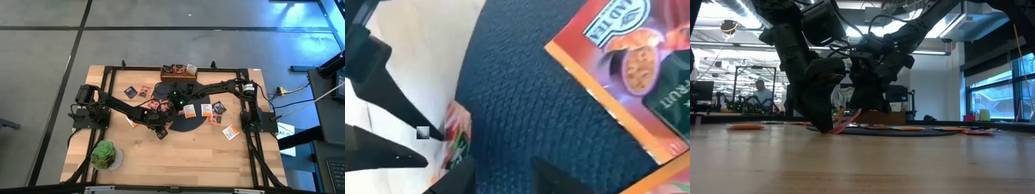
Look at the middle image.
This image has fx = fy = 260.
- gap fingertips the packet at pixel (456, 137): 7.0 centimetres
